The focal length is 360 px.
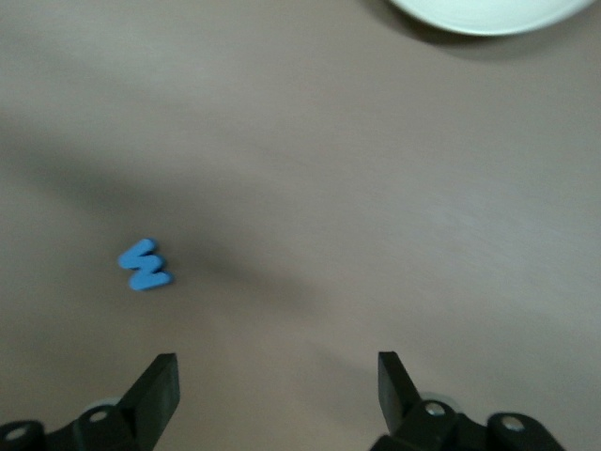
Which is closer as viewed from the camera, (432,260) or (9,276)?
(432,260)

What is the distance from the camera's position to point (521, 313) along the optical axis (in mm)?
281

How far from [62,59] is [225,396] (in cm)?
30.6

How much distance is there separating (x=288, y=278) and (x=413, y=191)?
119 mm

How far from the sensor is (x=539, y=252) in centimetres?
27.8

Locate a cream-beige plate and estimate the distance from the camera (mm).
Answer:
(488, 14), 259 mm

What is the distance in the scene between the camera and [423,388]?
289 mm

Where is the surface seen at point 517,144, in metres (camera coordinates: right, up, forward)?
(0.164, 0.063, 0.275)

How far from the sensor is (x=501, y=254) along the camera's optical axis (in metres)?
0.280

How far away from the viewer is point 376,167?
0.925 feet

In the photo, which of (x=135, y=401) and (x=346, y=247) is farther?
(x=346, y=247)

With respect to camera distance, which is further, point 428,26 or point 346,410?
point 346,410

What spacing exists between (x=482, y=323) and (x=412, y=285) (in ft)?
0.205

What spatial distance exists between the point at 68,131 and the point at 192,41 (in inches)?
4.97

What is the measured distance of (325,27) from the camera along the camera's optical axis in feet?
0.913

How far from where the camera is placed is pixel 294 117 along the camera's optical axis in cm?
28.4

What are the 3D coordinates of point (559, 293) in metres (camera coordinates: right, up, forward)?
(0.199, -0.051, 0.279)

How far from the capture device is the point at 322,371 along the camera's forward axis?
293 millimetres
